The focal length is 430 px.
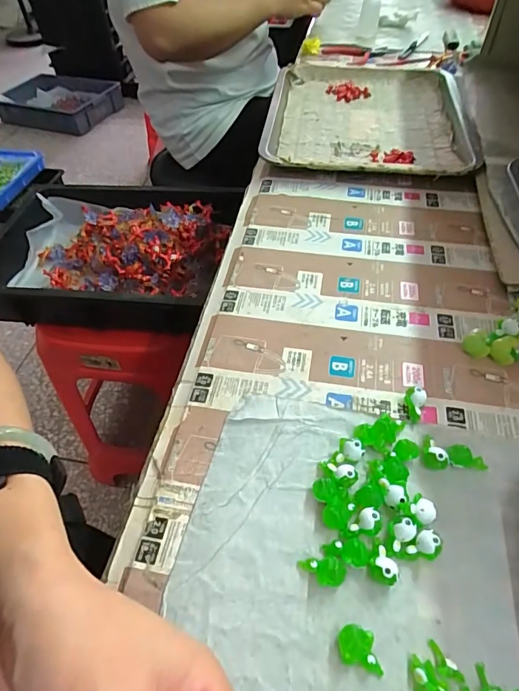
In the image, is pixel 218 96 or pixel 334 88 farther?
pixel 218 96

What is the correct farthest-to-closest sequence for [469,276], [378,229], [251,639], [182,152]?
[182,152] > [378,229] > [469,276] > [251,639]

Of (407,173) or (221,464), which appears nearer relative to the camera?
(221,464)

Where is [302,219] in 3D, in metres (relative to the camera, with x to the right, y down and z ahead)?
(0.046, -0.137, 0.472)

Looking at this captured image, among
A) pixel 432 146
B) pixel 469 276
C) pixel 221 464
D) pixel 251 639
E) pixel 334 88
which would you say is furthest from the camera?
pixel 334 88

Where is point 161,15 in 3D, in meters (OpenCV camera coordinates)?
(-0.165, -0.556, 0.733)

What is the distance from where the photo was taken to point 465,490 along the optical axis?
282 mm

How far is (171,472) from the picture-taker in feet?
0.971

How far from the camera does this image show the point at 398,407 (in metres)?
0.324

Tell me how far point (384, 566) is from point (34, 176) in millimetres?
2437

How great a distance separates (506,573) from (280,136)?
0.526 metres

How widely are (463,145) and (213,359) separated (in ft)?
1.382

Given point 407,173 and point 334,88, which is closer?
point 407,173

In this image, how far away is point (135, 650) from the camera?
14.4 cm

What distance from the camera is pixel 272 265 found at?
0.426 meters

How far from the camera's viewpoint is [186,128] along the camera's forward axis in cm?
99.1

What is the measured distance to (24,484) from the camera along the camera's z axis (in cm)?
20.6

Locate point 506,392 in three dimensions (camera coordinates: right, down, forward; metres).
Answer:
(0.187, 0.036, 0.330)

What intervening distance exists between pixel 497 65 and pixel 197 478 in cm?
80.3

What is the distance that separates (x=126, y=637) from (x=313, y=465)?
17.0cm

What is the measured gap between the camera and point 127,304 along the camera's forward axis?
0.660 meters

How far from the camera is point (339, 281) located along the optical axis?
40.7 centimetres

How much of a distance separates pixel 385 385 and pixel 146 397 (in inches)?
40.04
